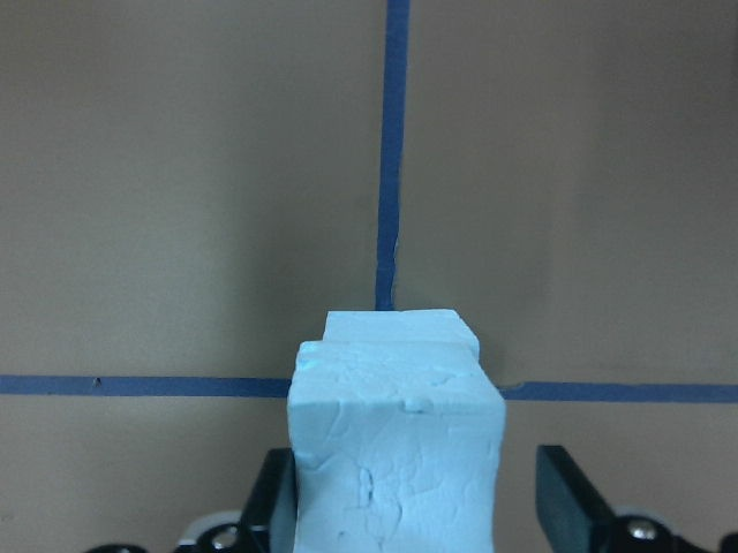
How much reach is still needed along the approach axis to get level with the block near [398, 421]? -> 0.5 cm
